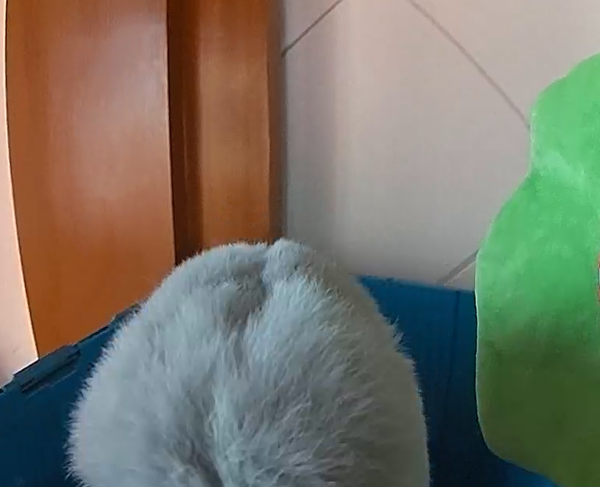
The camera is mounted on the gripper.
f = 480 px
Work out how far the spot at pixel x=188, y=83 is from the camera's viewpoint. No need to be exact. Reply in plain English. Roughly 605 millimeters.
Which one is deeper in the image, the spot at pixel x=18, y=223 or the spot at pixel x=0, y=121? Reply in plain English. The spot at pixel x=0, y=121 is further away.
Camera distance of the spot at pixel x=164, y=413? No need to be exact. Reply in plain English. Roughly 77 millimeters.
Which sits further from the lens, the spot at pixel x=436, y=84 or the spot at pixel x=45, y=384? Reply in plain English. The spot at pixel x=436, y=84 is more distant.
